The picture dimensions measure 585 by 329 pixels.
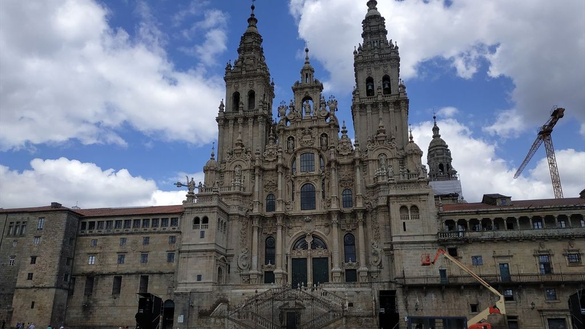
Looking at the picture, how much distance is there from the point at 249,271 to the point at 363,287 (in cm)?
1413

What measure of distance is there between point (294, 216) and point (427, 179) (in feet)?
51.8

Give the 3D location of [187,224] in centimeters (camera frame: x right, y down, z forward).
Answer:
(-1129, 646, 5084)

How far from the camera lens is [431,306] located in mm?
42438

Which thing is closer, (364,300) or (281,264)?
(364,300)

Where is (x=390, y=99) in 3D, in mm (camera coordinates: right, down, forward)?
(11947, -7976, 57875)

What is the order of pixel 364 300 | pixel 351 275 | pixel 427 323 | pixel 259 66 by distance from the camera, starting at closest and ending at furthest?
pixel 427 323 < pixel 364 300 < pixel 351 275 < pixel 259 66

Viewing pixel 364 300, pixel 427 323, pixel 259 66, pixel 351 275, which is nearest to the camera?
pixel 427 323

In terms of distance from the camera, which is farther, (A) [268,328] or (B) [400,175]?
(B) [400,175]

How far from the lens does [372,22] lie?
64.5 meters

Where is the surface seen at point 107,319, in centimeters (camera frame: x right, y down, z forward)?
(-2026, 1694, 5203)

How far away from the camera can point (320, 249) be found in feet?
175

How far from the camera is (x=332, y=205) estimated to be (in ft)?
176

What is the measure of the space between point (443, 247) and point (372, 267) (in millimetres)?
8030

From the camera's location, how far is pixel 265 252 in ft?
181

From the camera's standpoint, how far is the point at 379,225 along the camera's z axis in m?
51.4

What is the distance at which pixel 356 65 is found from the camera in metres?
61.2

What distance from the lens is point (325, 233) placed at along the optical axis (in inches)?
2125

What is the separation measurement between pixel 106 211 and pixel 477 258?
141 feet

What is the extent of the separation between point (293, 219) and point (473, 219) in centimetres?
1972

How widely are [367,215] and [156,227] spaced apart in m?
24.2

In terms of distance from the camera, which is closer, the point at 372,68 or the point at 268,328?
the point at 268,328

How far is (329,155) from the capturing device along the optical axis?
56.6 meters
